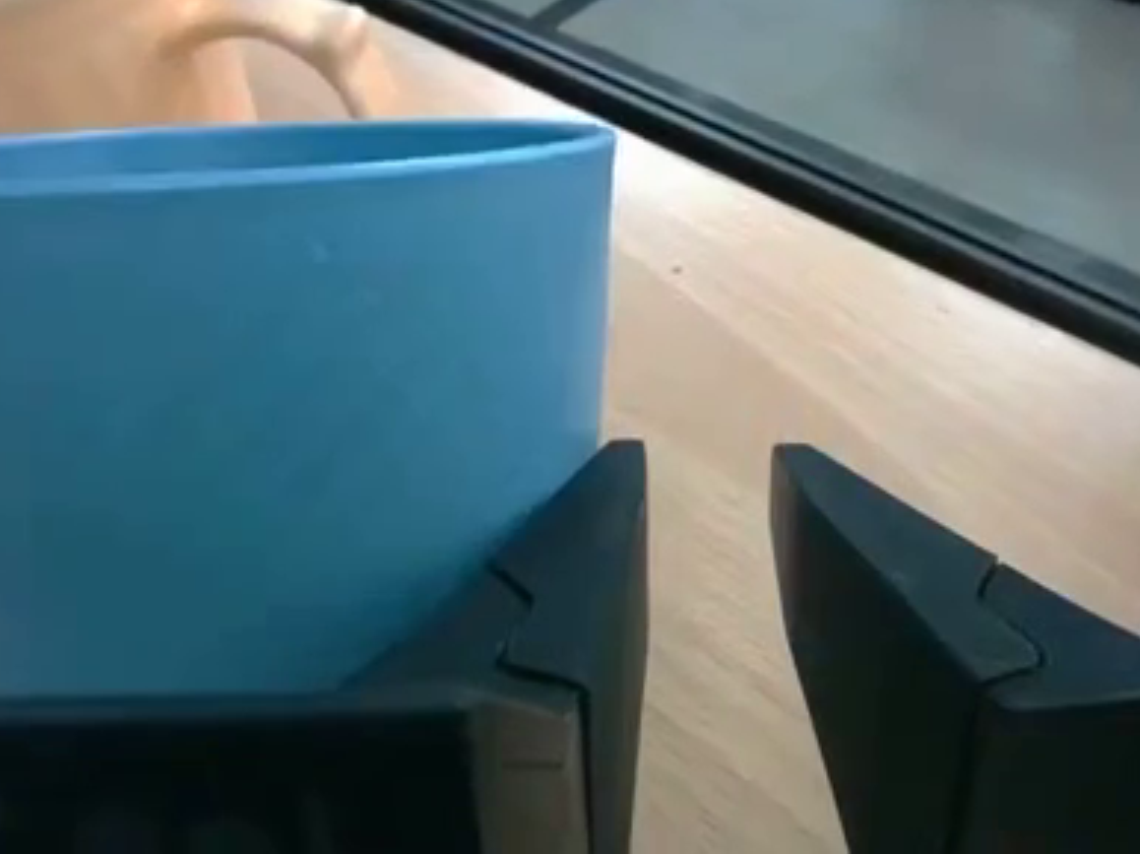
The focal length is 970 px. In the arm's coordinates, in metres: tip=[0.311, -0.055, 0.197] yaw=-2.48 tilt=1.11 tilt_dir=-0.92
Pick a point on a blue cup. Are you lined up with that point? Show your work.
Blue cup: at (208, 353)
Going straight down, the gripper lands at: (694, 711)
Error right in the image ≈ -0.042 m
Error up in the image ≈ -0.015 m, ignoring height (the point only appears above the landing spot because of the viewpoint)
Image right, in the arm's axes = (cos(yaw), sin(yaw)) = (cos(-2.48), sin(-2.48)) = (-0.789, -0.614)
Image up, in the arm's axes = (-sin(yaw), cos(yaw)) = (0.614, -0.789)
Move = error right × image right + error up × image up = -0.042 × (-0.789, -0.614) + (-0.015) × (0.614, -0.789) = (0.024, 0.038) m
New position = tip + move = (0.311, -0.055) + (0.024, 0.038) = (0.335, -0.017) m
Length of the move = √(0.024² + 0.038²) = 0.045 m
Lined up (within 0.02 m)? 0.045 ≥ 0.02, so no
